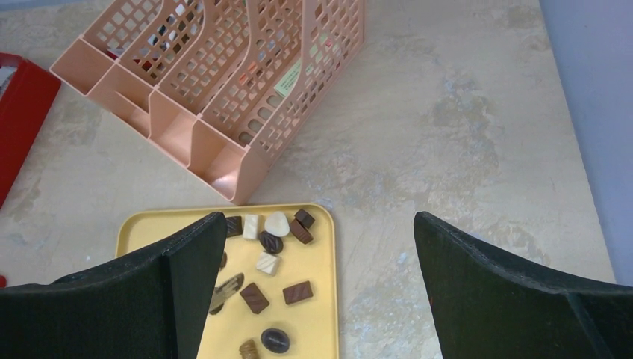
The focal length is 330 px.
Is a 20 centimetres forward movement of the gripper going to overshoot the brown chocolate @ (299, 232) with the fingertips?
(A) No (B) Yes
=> B
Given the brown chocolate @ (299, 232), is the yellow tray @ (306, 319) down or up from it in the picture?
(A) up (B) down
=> B
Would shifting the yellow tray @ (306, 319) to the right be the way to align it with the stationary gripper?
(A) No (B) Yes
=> B
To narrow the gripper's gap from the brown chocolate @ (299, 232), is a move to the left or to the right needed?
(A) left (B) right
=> A
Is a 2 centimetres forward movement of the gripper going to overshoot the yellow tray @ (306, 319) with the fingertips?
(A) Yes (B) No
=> B
